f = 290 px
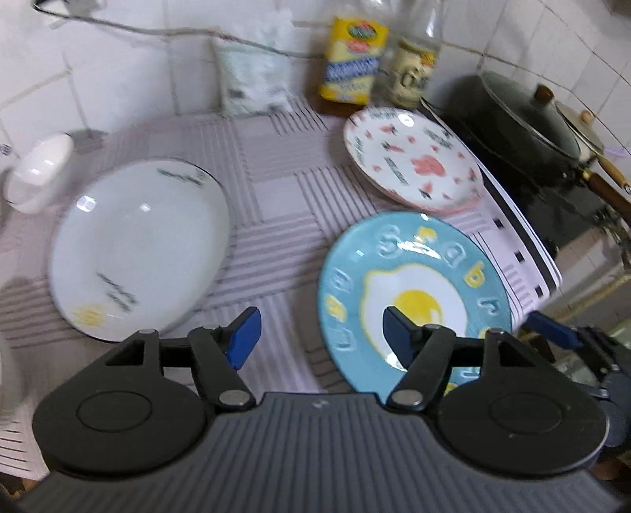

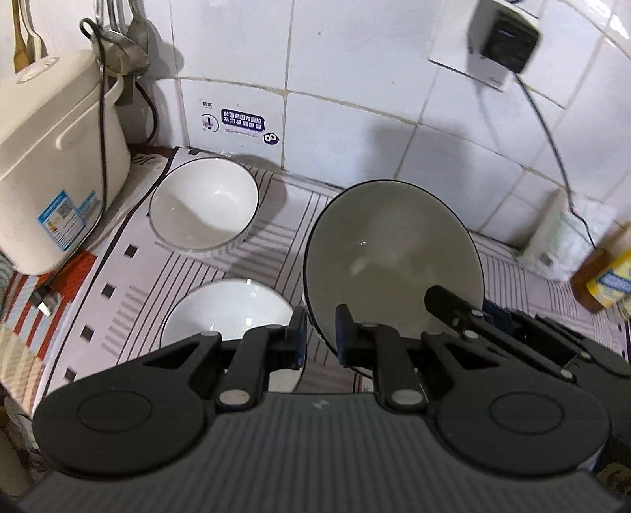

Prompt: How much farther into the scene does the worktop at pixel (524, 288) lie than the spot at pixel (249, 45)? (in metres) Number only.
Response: 0.080

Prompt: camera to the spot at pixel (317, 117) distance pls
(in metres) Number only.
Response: 0.312

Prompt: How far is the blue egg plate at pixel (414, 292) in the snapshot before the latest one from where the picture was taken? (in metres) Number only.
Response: 0.264

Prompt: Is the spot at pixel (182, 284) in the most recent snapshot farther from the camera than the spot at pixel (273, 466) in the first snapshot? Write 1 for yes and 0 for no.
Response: 1

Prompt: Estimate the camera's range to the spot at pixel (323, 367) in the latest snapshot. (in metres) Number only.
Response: 0.259

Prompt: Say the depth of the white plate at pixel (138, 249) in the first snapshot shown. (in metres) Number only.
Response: 0.229

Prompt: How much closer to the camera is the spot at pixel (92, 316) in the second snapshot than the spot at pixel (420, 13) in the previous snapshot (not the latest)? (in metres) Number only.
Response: 0.058

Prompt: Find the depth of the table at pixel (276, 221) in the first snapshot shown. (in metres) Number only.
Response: 0.293

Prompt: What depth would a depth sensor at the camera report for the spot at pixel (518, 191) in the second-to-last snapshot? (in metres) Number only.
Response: 0.451

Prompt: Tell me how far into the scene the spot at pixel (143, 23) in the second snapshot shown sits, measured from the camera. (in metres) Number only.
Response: 0.230

